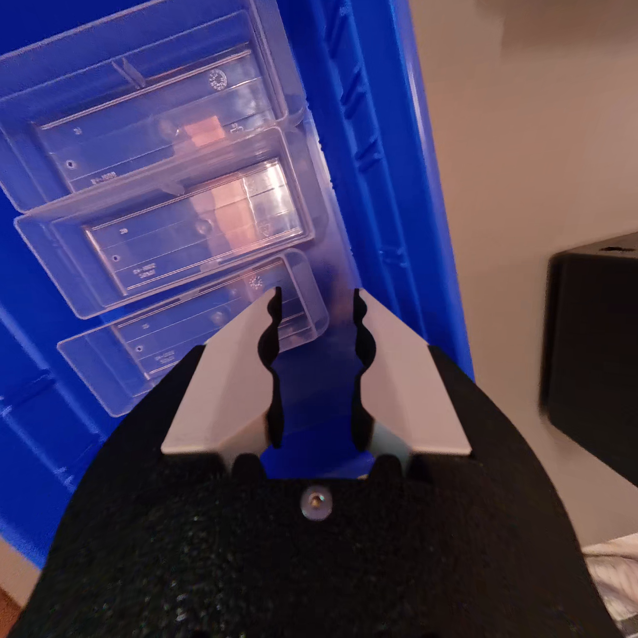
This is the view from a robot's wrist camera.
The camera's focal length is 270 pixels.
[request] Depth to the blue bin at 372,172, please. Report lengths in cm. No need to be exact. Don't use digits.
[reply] Twelve centimetres.
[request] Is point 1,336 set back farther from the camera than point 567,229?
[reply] Nope.
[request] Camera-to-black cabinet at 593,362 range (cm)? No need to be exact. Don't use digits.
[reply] Twenty centimetres.
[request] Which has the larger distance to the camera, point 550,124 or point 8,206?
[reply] Point 550,124.
